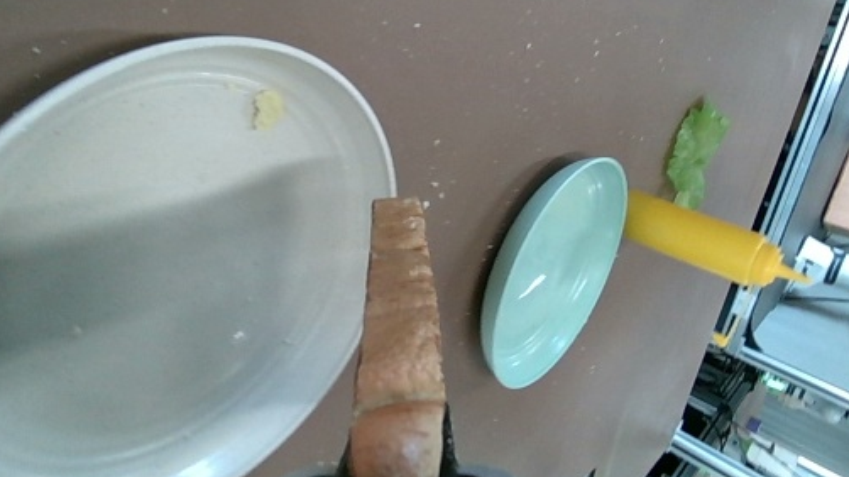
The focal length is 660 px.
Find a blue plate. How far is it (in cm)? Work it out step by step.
Position in the image: (558, 252)
Edges: (501, 382), (600, 158)
Span in pixels = sqrt((600 - 501)^2 + (382 - 158)^2) = 245 px
Real span ≈ 19.0 cm
Distance from the camera = focal length * real span / span in pixels = 660 * 19.0 / 245 = 51.2 cm
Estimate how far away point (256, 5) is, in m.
0.248
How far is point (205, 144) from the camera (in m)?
0.240
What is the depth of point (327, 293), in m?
0.315
